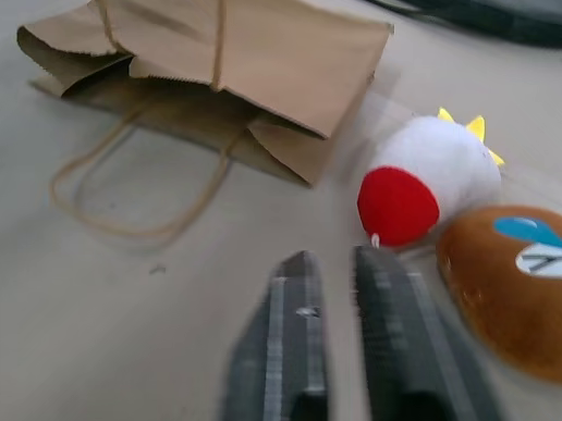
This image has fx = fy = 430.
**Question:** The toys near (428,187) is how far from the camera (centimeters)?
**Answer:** 22.6 cm.

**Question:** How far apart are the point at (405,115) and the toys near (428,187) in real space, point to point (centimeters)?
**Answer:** 13.5 cm.

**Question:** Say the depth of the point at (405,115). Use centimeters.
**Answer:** 34.3 cm.

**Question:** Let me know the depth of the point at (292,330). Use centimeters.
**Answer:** 6.8 cm.

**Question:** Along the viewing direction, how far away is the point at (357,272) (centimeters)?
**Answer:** 8.7 cm.

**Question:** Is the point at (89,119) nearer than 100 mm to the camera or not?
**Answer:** No.

